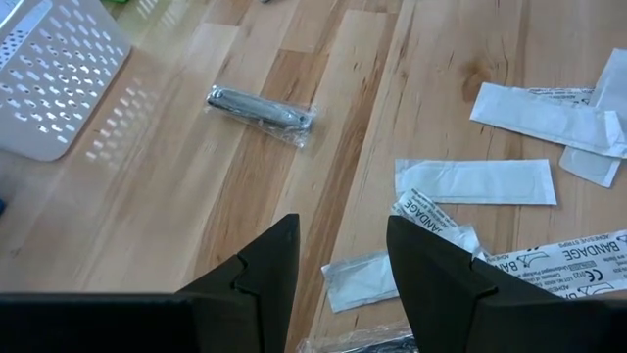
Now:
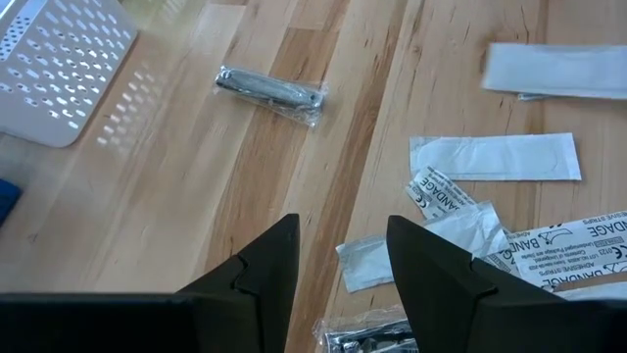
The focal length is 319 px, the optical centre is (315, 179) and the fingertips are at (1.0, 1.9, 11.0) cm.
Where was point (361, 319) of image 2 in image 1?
[346, 340]
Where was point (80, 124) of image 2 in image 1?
[69, 138]
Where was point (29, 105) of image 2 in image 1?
[18, 119]
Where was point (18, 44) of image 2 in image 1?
[10, 60]
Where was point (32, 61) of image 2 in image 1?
[24, 76]
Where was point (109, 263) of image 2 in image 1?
[93, 279]
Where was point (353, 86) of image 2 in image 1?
[341, 109]
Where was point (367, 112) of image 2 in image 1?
[355, 134]
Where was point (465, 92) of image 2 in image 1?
[449, 118]
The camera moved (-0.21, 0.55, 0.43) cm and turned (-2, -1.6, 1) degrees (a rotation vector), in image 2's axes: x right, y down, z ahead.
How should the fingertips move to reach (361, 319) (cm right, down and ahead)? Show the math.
Match in image 1: (346, 340)
Lens distortion: small
Without the rotation = (346, 340) rotated by (2, 1.6, -1) degrees = (357, 326)
Shift in y = 326 - 319 = 7 px, too small to triangulate
Depth ≈ 17.3 cm
Right of the camera = (x - centre x) · depth / focal length = (361 - 315) · 17.3 / 319 = 2.5 cm
Down from the camera = (y - centre y) · depth / focal length = (319 - 179) · 17.3 / 319 = 7.6 cm
From the fingertips = (right, down, depth) - fingertips = (2.5, 7.6, 17.3) - (1.0, 1.9, 11.0) = (1.5, 5.7, 6.3) cm
Would closing now pinch that exact spot? no
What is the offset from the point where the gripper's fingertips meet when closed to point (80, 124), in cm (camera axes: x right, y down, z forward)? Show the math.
Match in image 1: (69, 138)
Lens distortion: small
Without the rotation = (69, 138) rotated by (2, 1.6, -1) degrees = (81, 132)
Shift in y = 132 - 124 = 8 px, too small to triangulate
Depth ≈ 25.0 cm
Right of the camera ≈ -18.7 cm
Down from the camera ≈ -4.4 cm
From the fingertips = (right, down, depth) - fingertips = (-18.7, -4.4, 25.0) - (1.0, 1.9, 11.0) = (-19.7, -6.3, 14.0) cm
Would closing now pinch that exact spot? no
